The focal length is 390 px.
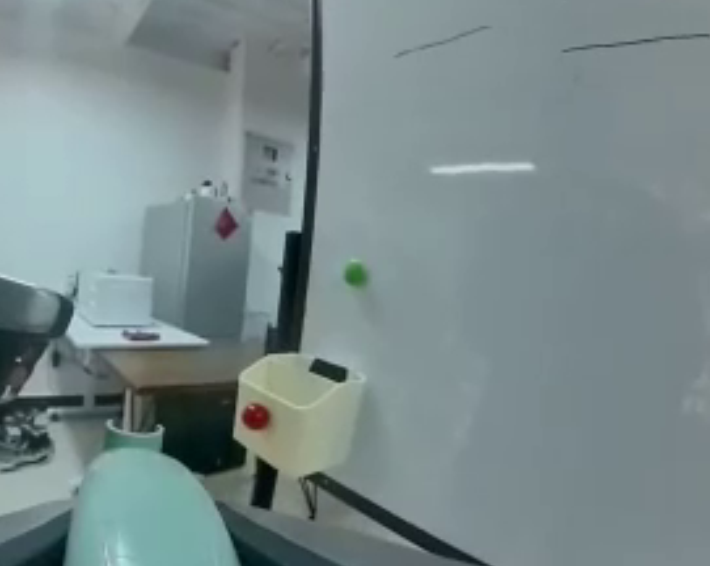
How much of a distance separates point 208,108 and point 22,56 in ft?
5.669

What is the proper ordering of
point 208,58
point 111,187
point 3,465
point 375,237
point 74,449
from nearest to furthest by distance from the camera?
1. point 375,237
2. point 3,465
3. point 74,449
4. point 111,187
5. point 208,58

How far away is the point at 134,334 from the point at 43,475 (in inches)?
42.05

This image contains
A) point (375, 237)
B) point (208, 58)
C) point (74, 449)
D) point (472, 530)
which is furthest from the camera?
point (208, 58)

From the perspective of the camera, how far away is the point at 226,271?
9.225 ft

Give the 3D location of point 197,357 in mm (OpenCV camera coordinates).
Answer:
(-681, 343, 1682)

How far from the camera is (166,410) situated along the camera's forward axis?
2.064m

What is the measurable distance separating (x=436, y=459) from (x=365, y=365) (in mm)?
152

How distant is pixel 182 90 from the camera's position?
10.436ft

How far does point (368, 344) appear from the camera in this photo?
568 mm

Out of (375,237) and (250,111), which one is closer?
(375,237)

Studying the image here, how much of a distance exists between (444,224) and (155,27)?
12.133 feet

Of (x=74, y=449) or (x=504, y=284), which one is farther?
(x=74, y=449)

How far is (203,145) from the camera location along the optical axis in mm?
3348

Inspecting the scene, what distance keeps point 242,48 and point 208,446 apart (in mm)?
3500

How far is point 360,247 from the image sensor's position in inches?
23.09

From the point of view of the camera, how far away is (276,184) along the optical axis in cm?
375.2

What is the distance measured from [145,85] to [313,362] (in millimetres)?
3391

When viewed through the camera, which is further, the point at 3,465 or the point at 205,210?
the point at 205,210

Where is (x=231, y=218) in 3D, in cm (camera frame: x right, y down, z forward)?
(-86.6, -48.1, 283.0)

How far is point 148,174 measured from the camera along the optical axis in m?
2.945

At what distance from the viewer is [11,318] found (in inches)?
5.86

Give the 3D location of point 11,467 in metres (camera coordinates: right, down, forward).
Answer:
(-1.853, 1.135, 1.556)
